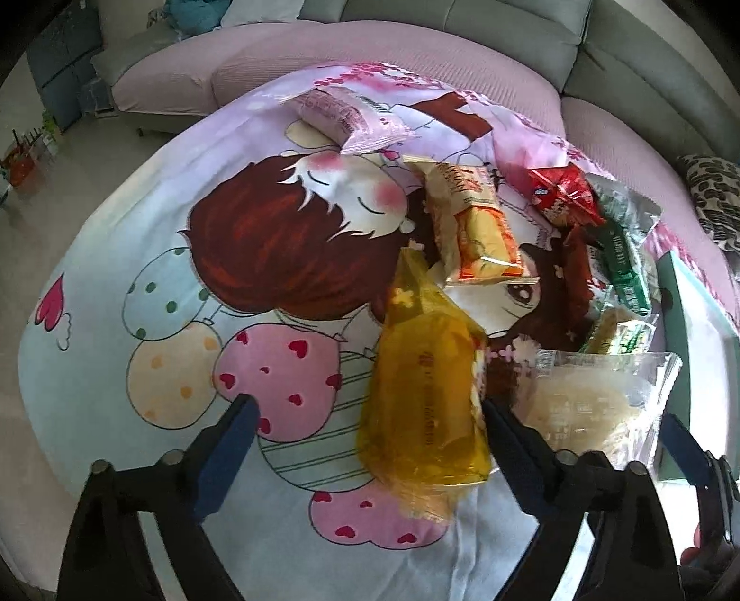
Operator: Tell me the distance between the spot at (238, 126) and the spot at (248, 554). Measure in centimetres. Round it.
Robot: 32
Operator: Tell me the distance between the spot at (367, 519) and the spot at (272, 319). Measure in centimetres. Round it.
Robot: 11
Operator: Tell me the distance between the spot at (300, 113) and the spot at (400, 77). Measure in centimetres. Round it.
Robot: 20
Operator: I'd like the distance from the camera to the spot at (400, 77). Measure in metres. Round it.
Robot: 0.30
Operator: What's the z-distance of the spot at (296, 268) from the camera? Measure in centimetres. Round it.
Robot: 16
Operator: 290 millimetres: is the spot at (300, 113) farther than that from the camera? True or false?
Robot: False
